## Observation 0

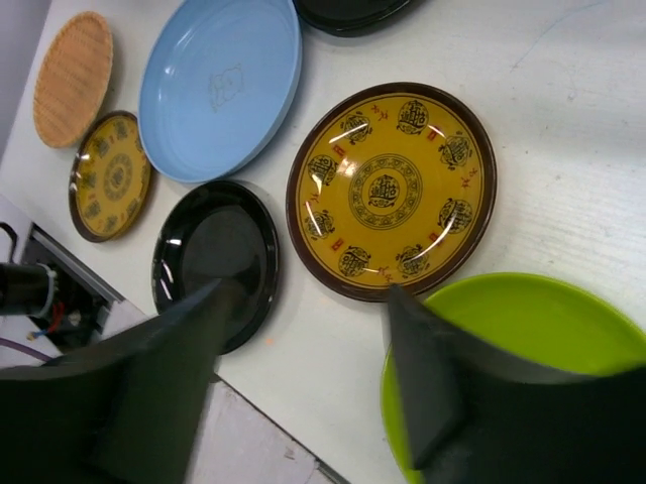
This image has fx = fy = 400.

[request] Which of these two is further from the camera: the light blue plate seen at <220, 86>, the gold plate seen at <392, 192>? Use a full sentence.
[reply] Of the pair the light blue plate seen at <220, 86> and the gold plate seen at <392, 192>, the one farther out is the light blue plate.
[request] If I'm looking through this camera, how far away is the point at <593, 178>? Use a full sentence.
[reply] Looking through the camera, the point at <593, 178> is about 22.0 cm away.
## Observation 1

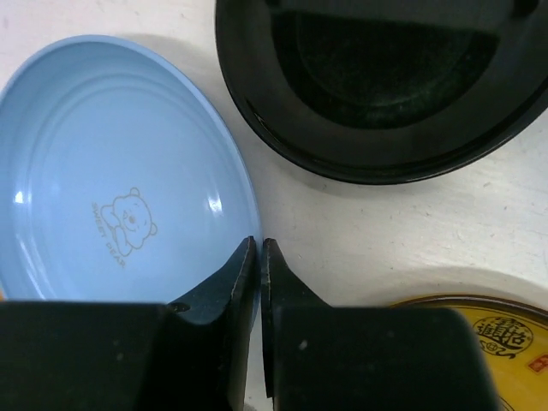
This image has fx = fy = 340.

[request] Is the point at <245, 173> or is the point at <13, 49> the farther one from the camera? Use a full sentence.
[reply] Looking at the point at <245, 173> and the point at <13, 49>, the one further back is the point at <13, 49>.
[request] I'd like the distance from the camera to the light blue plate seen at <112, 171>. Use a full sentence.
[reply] The range from the camera to the light blue plate seen at <112, 171> is 19.9 cm.
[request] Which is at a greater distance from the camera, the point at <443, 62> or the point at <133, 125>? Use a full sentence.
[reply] Out of the point at <443, 62> and the point at <133, 125>, the one further from the camera is the point at <133, 125>.
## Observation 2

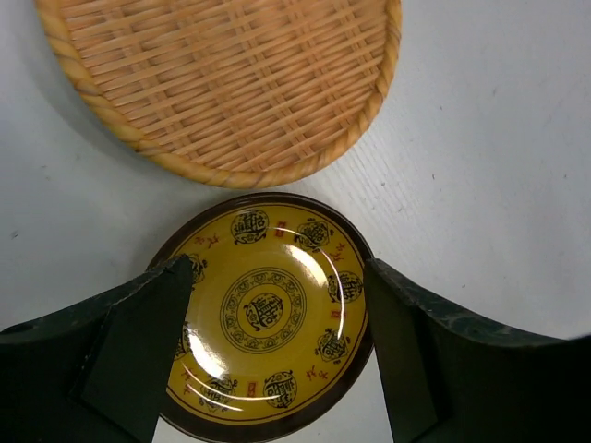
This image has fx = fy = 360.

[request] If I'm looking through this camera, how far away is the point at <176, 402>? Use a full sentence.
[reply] In camera coordinates, the point at <176, 402> has a depth of 20.1 cm.
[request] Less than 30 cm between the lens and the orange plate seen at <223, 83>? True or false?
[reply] true
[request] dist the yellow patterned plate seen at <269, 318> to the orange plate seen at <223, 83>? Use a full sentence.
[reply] Measured in 3D, the distance from the yellow patterned plate seen at <269, 318> to the orange plate seen at <223, 83> is 13.7 cm.
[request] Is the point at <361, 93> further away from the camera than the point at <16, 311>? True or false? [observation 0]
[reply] false
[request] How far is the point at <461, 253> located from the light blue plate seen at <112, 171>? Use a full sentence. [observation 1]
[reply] The point at <461, 253> and the light blue plate seen at <112, 171> sit about 19.3 cm from each other.
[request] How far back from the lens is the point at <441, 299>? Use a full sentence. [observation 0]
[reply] The range from the camera to the point at <441, 299> is 23.9 cm.
